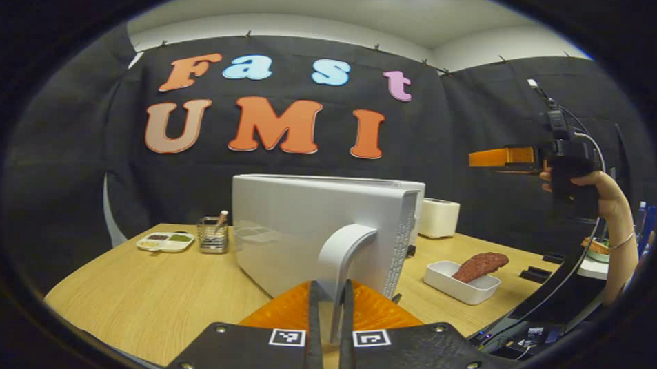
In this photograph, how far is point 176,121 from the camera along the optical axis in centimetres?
76.0

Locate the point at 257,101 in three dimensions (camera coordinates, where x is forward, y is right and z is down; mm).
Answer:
(867, -305, -416)

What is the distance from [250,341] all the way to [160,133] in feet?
3.392

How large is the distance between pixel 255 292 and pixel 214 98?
0.884 meters

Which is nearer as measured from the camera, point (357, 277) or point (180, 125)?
point (357, 277)

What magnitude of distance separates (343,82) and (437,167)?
729 millimetres

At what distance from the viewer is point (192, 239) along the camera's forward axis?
0.566m

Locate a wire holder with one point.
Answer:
(212, 235)

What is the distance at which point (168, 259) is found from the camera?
41.8cm

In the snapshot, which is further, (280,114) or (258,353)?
(280,114)

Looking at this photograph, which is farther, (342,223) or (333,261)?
(342,223)

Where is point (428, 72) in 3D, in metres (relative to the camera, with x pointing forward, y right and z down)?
(1.180, 0.661, -0.852)

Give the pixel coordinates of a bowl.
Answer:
(598, 248)

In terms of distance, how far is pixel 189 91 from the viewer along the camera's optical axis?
77.4 centimetres

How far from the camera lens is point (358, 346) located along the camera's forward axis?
5.8 centimetres

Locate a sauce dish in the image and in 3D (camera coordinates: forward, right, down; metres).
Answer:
(164, 241), at (0.500, -0.486, 0.185)

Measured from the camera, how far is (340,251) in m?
0.130

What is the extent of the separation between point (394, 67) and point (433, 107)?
1.171 feet

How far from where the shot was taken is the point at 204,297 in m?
0.294

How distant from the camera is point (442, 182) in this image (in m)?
1.164
